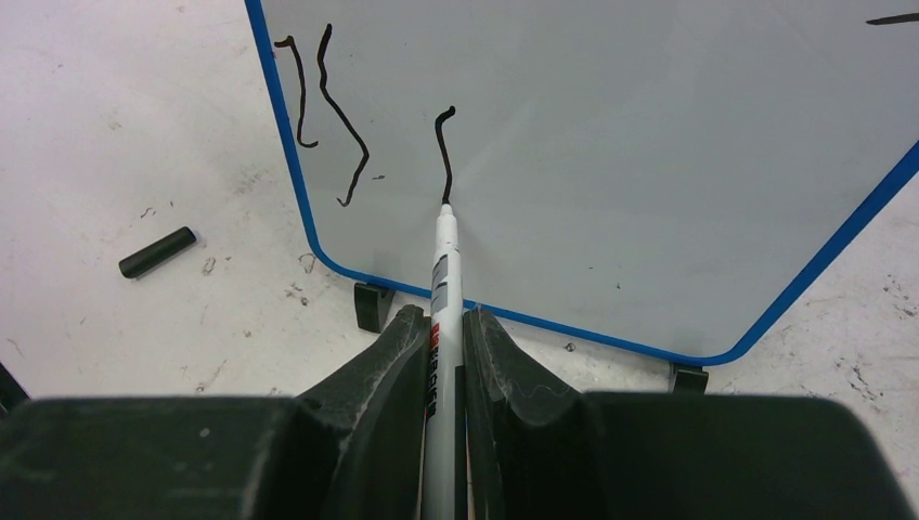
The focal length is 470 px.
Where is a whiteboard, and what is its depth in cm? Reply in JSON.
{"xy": [681, 135], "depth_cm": 14.5}
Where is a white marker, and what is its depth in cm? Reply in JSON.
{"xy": [444, 427], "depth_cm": 10.5}
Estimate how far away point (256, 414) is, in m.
0.031
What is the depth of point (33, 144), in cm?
32.1
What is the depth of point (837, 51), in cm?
11.8
